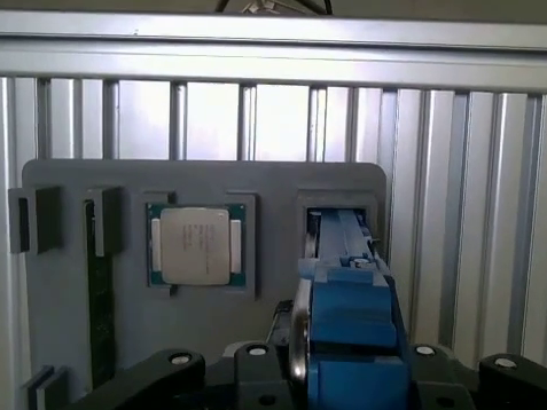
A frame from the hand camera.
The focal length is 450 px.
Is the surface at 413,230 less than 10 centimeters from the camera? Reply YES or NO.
NO.
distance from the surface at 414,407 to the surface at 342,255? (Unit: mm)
58 millimeters.
